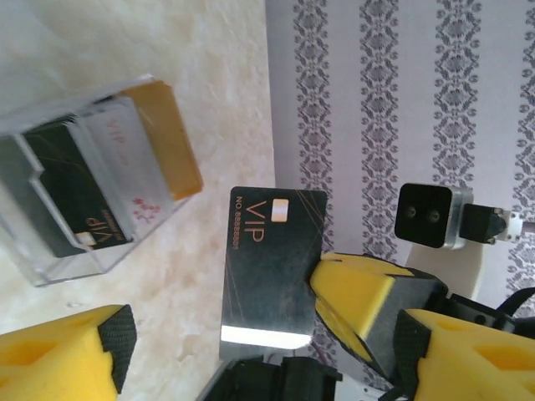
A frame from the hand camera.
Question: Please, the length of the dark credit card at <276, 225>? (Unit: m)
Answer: 0.084 m

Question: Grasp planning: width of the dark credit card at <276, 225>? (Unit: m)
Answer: 0.044 m

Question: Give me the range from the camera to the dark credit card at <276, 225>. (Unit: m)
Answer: 0.164 m

